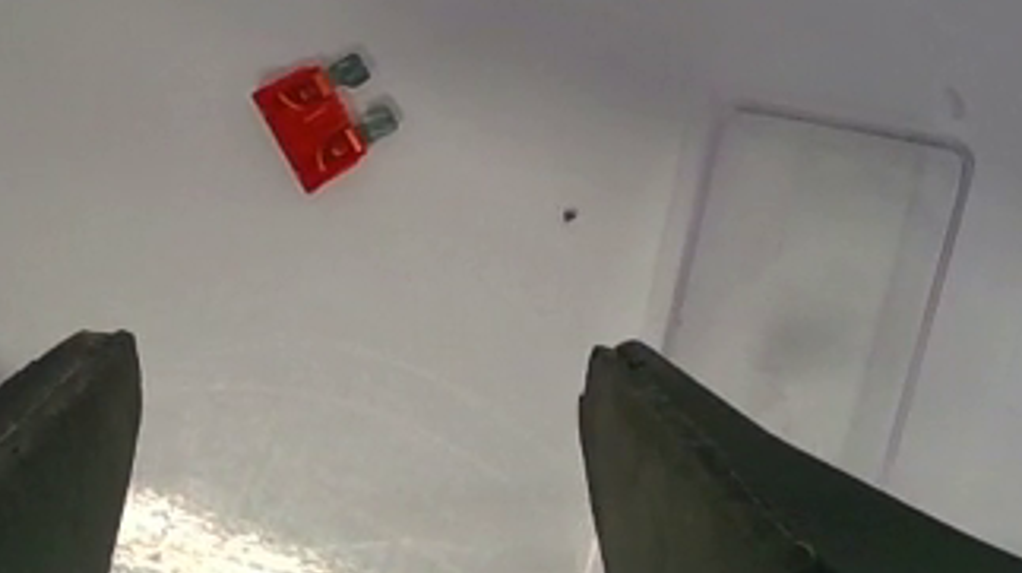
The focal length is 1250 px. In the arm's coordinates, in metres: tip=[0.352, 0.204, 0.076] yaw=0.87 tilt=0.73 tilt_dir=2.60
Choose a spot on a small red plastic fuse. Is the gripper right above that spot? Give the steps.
Small red plastic fuse: pixel (305, 112)
Where the gripper would land: (399, 266)
Gap right in the image ~ -0.016 m
Gap up in the image ~ 0.026 m
Image right, in the arm's axes = (cos(yaw), sin(yaw)) = (cos(0.87), sin(0.87)) = (0.645, 0.764)
Image up, in the arm's axes = (-sin(yaw), cos(yaw)) = (-0.764, 0.645)
Move = gap right * image right + gap up * image up = -0.016 * (0.645, 0.764) + 0.026 * (-0.764, 0.645) = (-0.030, 0.005) m
Goal = tip + move = (0.352, 0.204) + (-0.030, 0.005) = (0.322, 0.209) m
Length of the move = sqrt((-0.030)**2 + 0.005**2) = 0.030 m
Lined up (within 0.02 m)? 0.030 >= 0.02, so no
